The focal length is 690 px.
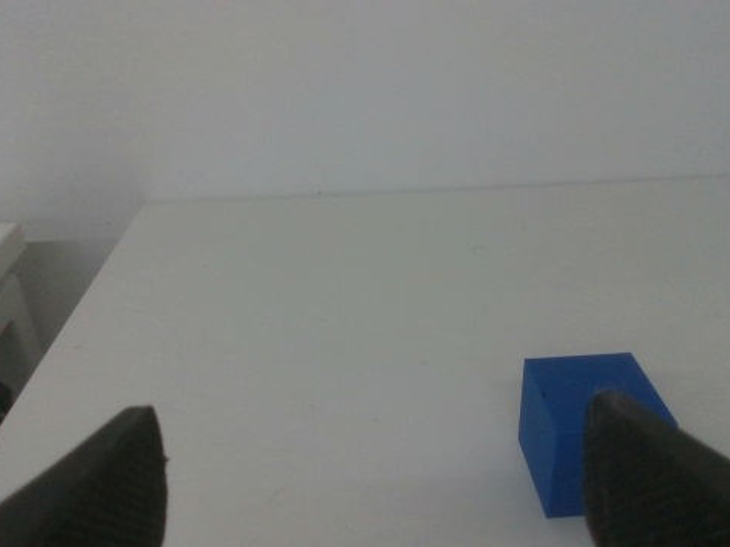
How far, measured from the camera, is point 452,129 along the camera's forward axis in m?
0.615

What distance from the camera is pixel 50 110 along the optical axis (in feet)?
1.999

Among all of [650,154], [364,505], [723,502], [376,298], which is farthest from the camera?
[650,154]

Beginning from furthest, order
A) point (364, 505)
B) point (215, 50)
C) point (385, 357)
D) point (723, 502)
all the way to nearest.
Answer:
point (215, 50) → point (385, 357) → point (364, 505) → point (723, 502)

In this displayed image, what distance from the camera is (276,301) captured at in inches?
19.10

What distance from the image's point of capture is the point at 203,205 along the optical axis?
0.647 metres

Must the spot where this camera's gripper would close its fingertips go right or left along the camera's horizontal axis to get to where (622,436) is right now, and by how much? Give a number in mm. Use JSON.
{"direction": "right", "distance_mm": 34}

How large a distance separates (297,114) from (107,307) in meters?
0.237

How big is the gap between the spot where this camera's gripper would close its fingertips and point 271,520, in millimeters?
220

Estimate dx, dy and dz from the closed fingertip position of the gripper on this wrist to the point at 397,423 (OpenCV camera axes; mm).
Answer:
(14, 51, 249)

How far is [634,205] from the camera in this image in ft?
1.934

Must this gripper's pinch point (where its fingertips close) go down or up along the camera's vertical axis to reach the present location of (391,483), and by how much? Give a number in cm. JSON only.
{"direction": "down", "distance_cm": 7.2}

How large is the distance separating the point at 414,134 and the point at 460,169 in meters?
0.054

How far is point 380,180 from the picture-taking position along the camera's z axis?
2.096ft

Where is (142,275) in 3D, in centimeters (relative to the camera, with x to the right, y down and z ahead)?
(-17.2, 0.2, 53.2)

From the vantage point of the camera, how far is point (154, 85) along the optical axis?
0.598 metres

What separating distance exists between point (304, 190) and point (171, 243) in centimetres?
13.6

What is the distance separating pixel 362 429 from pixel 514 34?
372mm

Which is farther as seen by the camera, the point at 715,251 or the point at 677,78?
the point at 677,78

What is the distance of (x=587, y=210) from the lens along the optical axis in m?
0.586

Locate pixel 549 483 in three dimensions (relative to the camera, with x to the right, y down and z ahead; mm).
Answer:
(80, 91, 297)

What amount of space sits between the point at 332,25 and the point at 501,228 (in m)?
0.218

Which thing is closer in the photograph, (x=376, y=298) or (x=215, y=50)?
(x=376, y=298)

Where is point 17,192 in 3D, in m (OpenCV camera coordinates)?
(-0.326, -0.076, 0.648)

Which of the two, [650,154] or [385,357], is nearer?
[385,357]

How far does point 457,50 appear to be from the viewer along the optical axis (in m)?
0.580

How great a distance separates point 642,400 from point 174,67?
469 mm
